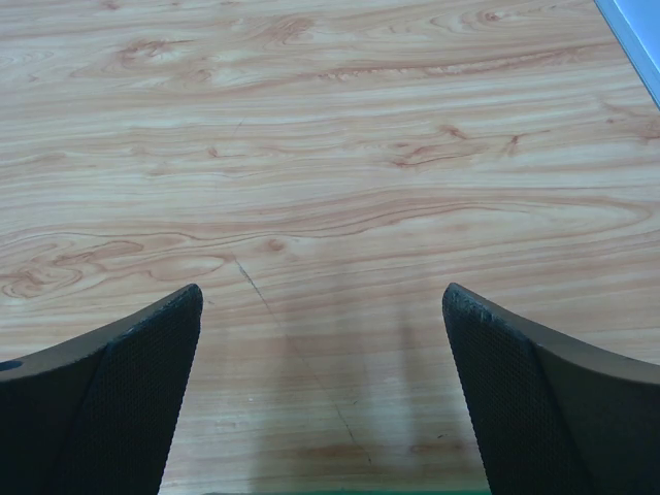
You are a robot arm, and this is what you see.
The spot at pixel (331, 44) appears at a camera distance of 303 mm.
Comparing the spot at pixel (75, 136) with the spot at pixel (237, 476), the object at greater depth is the spot at pixel (75, 136).
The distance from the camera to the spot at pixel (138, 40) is 319 mm.
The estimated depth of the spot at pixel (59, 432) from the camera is 71 mm.
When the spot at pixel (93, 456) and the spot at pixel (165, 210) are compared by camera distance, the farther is the spot at pixel (165, 210).
